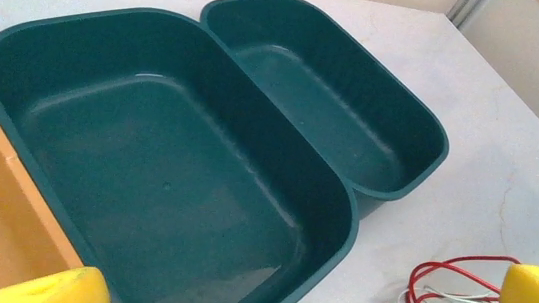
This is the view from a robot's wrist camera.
[INFO] lateral correction for the shallow orange plastic tray at 23,245: left
[INFO] hand lateral shift for the dark teal oblong plastic tray at 183,188 (inches): left: 3.5
[INFO] remaining stroke from the jaw tips to the shallow orange plastic tray at 23,245 (inches): 3.8
[INFO] fingertips to the dark teal oblong plastic tray at 183,188 along approach axis (inches): 7.1
